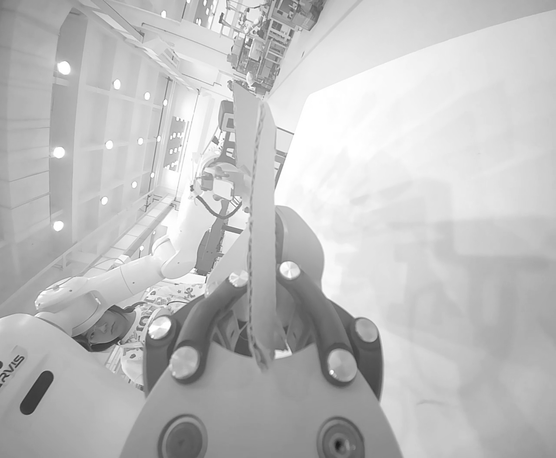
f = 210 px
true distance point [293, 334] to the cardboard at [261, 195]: 6cm.
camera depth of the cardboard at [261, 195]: 9cm.
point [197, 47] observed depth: 376cm.
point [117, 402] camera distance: 35cm.
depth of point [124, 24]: 303cm.
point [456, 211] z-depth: 16cm.
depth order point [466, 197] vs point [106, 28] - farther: Point [106, 28].
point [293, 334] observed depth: 8cm.
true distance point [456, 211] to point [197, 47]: 507cm.
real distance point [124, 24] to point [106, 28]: 32cm.
